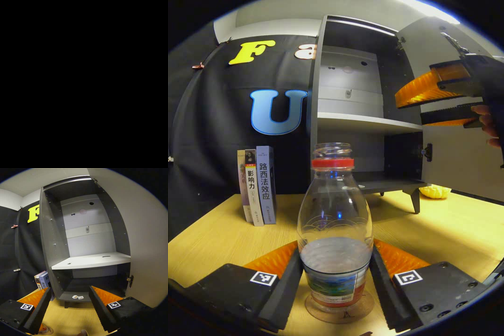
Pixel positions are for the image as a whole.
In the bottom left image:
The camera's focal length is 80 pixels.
[request] Find the depth of the point at (47, 209). Report lengths in cm. No need to be exact. Number only.
[reply] 31
[request] How far from the camera would you say the point at (50, 239) is? Report lengths in cm. No need to be exact. Number only.
[reply] 32
[request] whether the point at (128, 224) is farther from the viewer than the point at (23, 239)
[reply] no
[request] Is the point at (60, 265) at a shallower depth than the point at (39, 261)?
[reply] yes
[request] If I drew a straight line from the point at (23, 239) to the point at (128, 224), how long would it be? Report lengths in cm. No need to be exact. Number only.
[reply] 105
[request] What distance separates the point at (40, 250) from the camera? Report lengths in cm. No need to be exact. Number only.
[reply] 72
